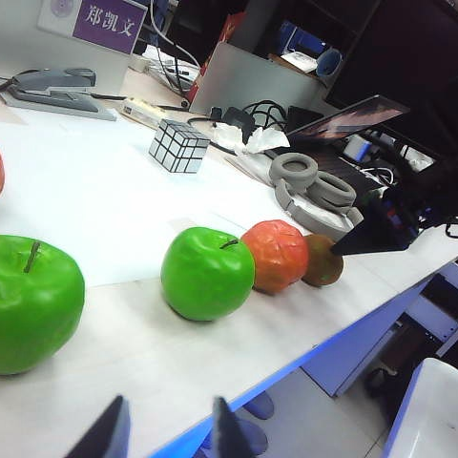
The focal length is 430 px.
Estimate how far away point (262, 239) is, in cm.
44.2
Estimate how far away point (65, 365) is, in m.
0.282
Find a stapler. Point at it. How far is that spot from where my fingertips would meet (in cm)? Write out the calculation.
Where the fingertips would meet: pixel (170, 403), depth ≈ 9.5 cm
Stapler: pixel (58, 88), depth ≈ 63.9 cm
Forward = object depth − fingertip depth = 63.9 − 9.5 = 54.4 cm
Right of the fingertips ≈ -21.6 cm
Down from the fingertips ≈ -24.6 cm
Straight-line distance = √(forward² + right² + down²) = √(54.4² + (-21.6)² + (-24.6)²) = 63.5 cm
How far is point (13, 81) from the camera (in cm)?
60.5
